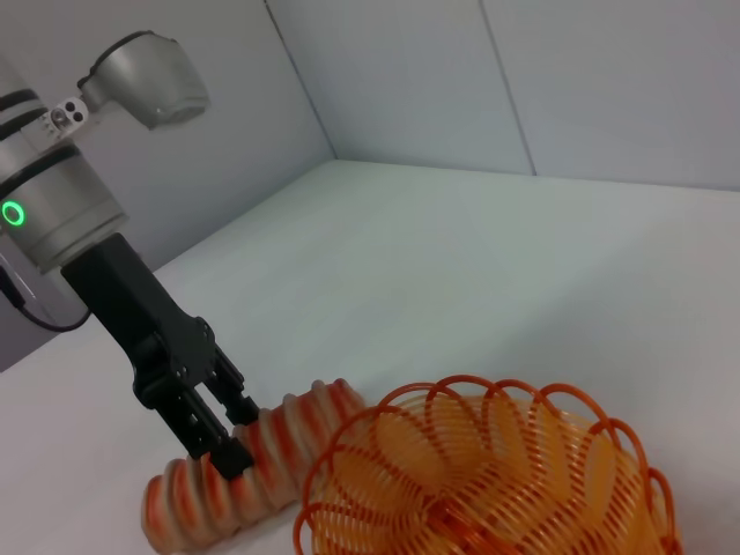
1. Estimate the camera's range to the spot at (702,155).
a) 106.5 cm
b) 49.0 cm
b
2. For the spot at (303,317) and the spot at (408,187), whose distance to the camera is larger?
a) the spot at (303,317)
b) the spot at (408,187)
b
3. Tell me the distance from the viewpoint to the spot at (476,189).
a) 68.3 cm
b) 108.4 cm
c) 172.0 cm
a
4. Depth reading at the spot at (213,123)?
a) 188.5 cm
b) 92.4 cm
b
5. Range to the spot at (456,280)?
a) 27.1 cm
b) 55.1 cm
b
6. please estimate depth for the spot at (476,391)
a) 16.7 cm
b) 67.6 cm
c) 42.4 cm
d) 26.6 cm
c
